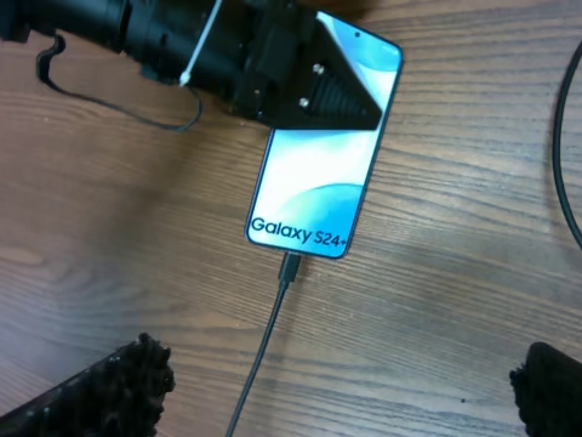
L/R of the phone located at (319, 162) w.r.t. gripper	left
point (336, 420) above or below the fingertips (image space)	below
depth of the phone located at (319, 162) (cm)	27
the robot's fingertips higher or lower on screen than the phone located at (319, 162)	lower
